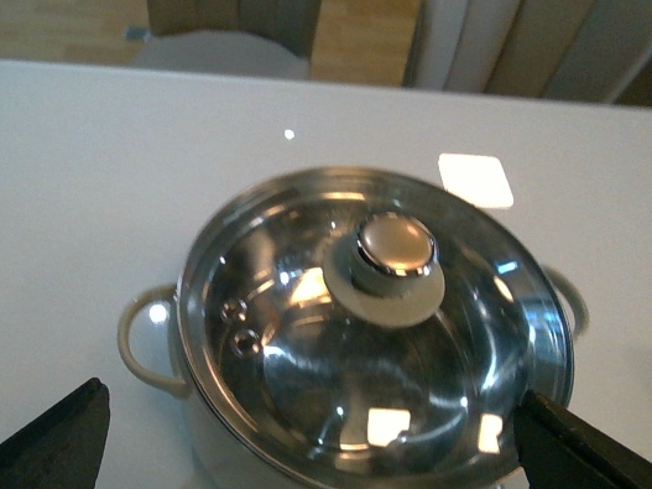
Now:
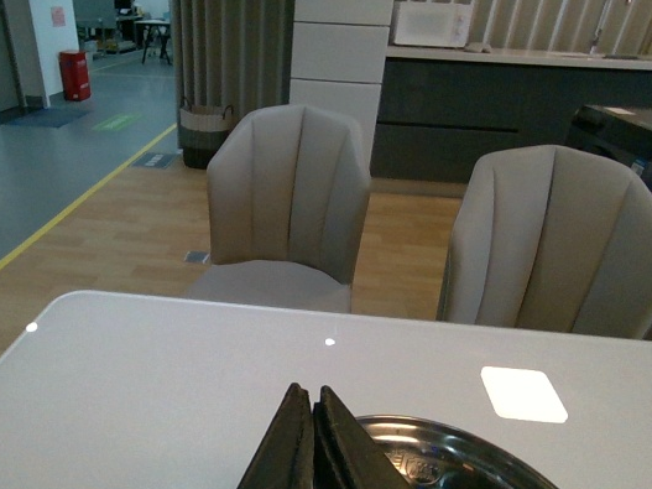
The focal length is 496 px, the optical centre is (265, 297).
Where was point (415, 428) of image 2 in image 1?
[365, 183]
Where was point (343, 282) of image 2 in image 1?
[300, 56]
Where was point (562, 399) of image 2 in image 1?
[516, 166]
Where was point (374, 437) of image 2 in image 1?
[319, 195]
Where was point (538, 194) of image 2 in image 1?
out of view
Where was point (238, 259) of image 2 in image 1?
[181, 30]
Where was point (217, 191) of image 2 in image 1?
out of view
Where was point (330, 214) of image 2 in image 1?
out of view
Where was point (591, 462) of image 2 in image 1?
[534, 225]
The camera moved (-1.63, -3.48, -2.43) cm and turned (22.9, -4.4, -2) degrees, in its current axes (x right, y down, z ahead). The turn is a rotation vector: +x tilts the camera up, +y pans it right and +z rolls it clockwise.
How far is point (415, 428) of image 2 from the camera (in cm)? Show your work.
In image 1: (365, 183)
Lens distortion: small
Corrected for the turn = (365, 183) rotated by (-22.9, 4.4, 2) degrees = (405, 388)
Parallax in y = 388 − 428 = -40 px
Pixels from centre = 388 − 297 = 91 px
Depth = (focal length × move down − pixels from centre × move ahead) / parallax = (496 × (-3.48) − 91 × (-2.43)) / (-40) = (-1726.08 − (-221.13)) / (-40) = -1504.95 / (-40) = 37.6 cm
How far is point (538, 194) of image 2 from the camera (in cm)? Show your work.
In image 1: out of view, so can't triangulate
Depth ≈ 110.2 cm
